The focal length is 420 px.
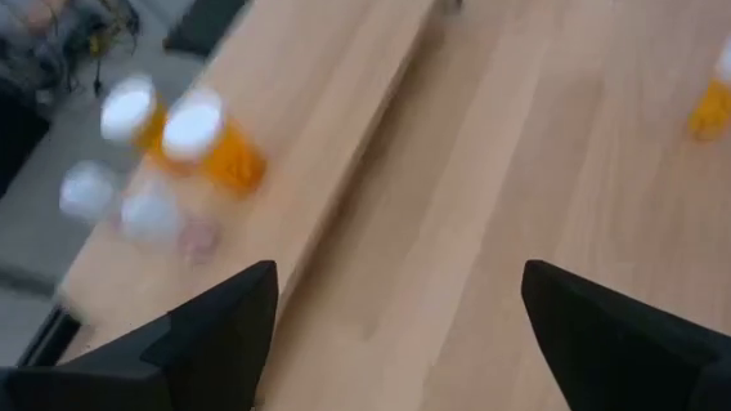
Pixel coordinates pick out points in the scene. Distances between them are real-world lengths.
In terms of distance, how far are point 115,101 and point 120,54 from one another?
224.3 centimetres

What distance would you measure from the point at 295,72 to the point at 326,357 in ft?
0.778

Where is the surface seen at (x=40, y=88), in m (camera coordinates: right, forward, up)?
(-1.698, 2.140, 0.612)

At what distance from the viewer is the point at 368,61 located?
13.58 inches

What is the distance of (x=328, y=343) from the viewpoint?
0.296 meters

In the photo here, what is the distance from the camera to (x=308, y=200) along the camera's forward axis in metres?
0.302

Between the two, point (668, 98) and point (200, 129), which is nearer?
point (200, 129)

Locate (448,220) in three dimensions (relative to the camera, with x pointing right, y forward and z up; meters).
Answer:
(0.062, 0.311, -0.011)

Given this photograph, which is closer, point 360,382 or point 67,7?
point 360,382

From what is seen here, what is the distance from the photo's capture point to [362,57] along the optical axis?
0.350 meters

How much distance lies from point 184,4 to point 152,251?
2.279 meters

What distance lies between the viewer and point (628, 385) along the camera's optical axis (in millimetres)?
70

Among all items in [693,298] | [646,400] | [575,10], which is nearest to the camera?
[646,400]

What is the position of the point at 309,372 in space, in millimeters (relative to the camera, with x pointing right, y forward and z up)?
(-39, 291, -118)

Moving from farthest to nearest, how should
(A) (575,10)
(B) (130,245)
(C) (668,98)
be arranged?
(A) (575,10) > (B) (130,245) > (C) (668,98)

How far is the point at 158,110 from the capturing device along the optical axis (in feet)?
1.009

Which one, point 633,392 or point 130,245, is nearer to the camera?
point 633,392

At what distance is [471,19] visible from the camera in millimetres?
393

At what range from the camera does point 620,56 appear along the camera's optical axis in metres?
0.331

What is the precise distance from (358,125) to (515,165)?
122 mm

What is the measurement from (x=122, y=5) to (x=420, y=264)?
2632 millimetres

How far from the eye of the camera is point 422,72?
383mm

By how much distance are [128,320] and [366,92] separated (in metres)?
0.248
